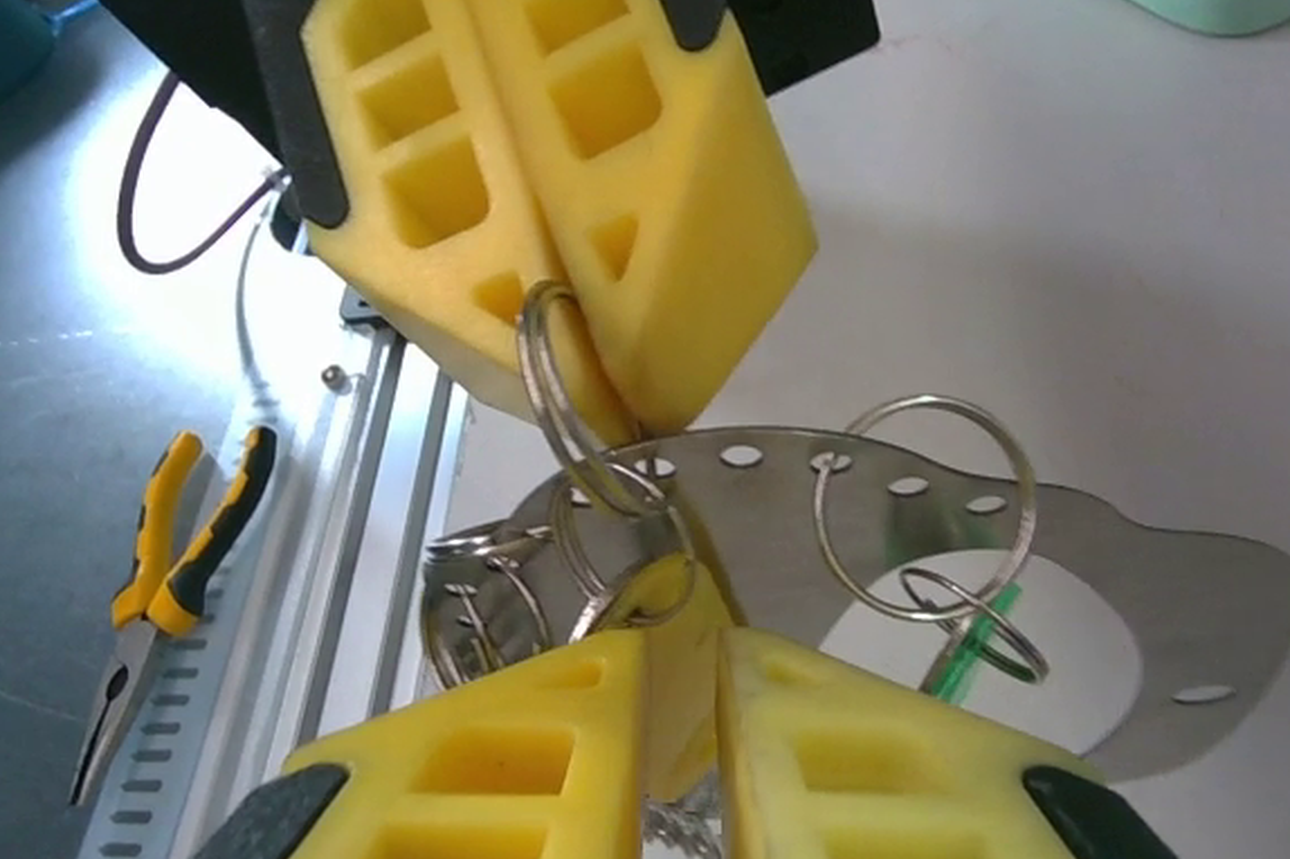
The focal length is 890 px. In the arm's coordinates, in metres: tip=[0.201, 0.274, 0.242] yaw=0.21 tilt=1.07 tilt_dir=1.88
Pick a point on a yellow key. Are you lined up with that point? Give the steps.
Yellow key: at (673, 588)
Going straight down, the gripper lands at: (816, 853)
Offset right in the image ~ -0.001 m
Offset up in the image ~ 0.008 m
Image right, in the arm's axes = (cos(yaw), sin(yaw)) = (cos(0.21), sin(0.21)) = (0.978, 0.208)
Image up, in the arm's axes = (-sin(yaw), cos(yaw)) = (-0.208, 0.978)
Move = offset right * image right + offset up * image up = -0.001 * (0.978, 0.208) + 0.008 * (-0.208, 0.978) = (-0.003, 0.008) m
Goal = tip + move = (0.201, 0.274) + (-0.003, 0.008) = (0.198, 0.282) m
Distance to move = sqrt((-0.003)**2 + 0.008**2) = 0.009 m
Lined up (within 0.02 m)? 0.009 < 0.02, so yes
